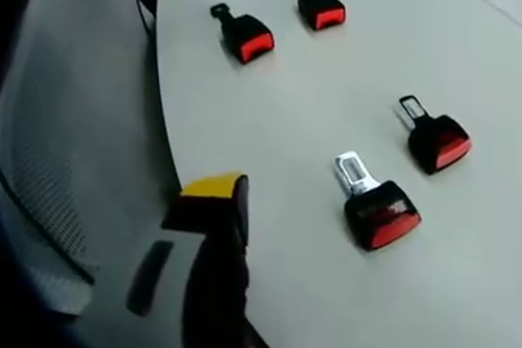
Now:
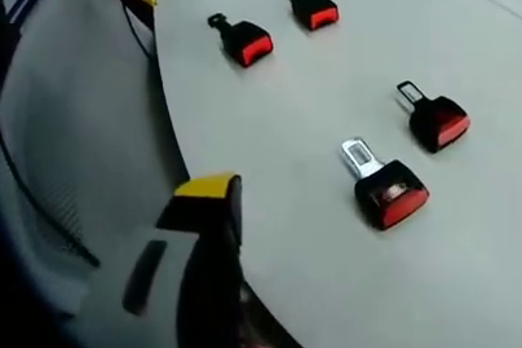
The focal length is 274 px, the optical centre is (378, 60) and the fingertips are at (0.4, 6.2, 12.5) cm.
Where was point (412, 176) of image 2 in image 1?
[406, 199]
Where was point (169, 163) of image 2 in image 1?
[159, 159]
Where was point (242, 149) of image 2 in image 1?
[234, 151]
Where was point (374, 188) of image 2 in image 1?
[365, 207]
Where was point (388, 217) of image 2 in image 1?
[377, 239]
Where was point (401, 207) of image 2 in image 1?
[391, 229]
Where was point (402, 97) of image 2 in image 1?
[403, 112]
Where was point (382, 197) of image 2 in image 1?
[373, 217]
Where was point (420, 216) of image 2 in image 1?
[411, 239]
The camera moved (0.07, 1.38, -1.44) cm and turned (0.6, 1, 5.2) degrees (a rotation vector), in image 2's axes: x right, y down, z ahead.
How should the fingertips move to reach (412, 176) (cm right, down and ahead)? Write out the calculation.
Same point in image 1: (406, 199)
Lens distortion: too large to triangulate
Depth by eye: about 20.6 cm
Right of the camera: about 2.8 cm
Down from the camera: about 9.4 cm
Offset = (right, down, depth) - fingertips = (2.8, 9.4, 20.6) - (0.4, 6.2, 12.5) = (2.4, 3.2, 8.1) cm
Between the fingers? no
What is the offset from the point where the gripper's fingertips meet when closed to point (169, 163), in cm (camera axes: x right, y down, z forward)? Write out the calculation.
Same point in image 1: (159, 159)
Lens distortion: too large to triangulate
Depth by eye: about 20.8 cm
Right of the camera: about -21.7 cm
Down from the camera: about 10.7 cm
Offset = (right, down, depth) - fingertips = (-21.7, 10.7, 20.8) - (0.4, 6.2, 12.5) = (-22.1, 4.5, 8.3) cm
Between the fingers? no
